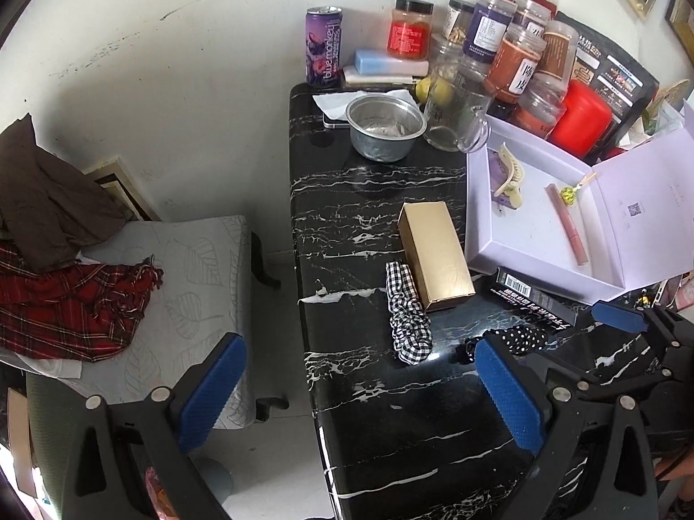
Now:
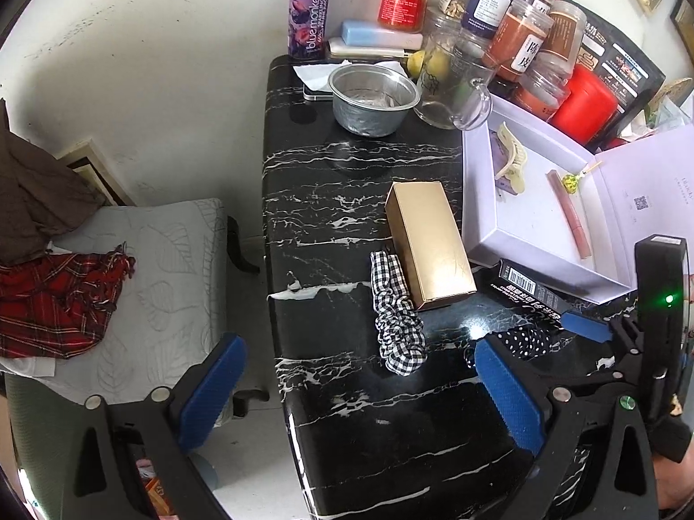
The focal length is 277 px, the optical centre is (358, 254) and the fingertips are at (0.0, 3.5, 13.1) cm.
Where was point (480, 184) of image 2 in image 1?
[480, 201]
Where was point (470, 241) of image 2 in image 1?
[471, 252]
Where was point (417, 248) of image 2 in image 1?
[424, 258]
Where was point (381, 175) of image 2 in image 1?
[394, 196]
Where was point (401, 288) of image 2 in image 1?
[411, 292]
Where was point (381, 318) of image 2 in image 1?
[395, 316]
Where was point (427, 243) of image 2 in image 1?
[432, 254]
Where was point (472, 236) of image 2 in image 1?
[473, 248]
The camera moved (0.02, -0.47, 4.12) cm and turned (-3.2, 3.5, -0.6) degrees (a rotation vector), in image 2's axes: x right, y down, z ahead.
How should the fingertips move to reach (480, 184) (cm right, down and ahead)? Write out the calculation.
Same point in image 1: (480, 201)
Lens distortion: small
Without the rotation = (480, 201) rotated by (3.2, -3.5, 0.6) degrees = (462, 187)
Shift in x = 462 − 480 = -18 px
Pixels from centre = 462 − 358 = 104 px
Depth = (focal length × move right − pixels from centre × move ahead) ÷ shift = (277 × 0.02 − 104 × 4.12) ÷ (-18) = (5.54 − 428.48) ÷ (-18) = -422.94 ÷ (-18) = 23.5 cm
Right of the camera ≈ 11.3 cm
Down from the camera ≈ -6.5 cm
Offset = (right, down, depth) − fingertips = (11.3, -6.5, 23.5) − (0.0, 3.5, 13.1) = (11.3, -10.0, 10.4) cm
Is that point where the fingertips would close? no
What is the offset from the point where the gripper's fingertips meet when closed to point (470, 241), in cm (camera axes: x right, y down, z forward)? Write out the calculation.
Same point in image 1: (471, 252)
Lens distortion: too large to triangulate
Depth ≈ 23.2 cm
Right of the camera ≈ 9.9 cm
Down from the camera ≈ -1.1 cm
Offset = (right, down, depth) − fingertips = (9.9, -1.1, 23.2) − (0.0, 3.5, 13.1) = (9.9, -4.6, 10.1) cm
Is that point where the fingertips would close? no
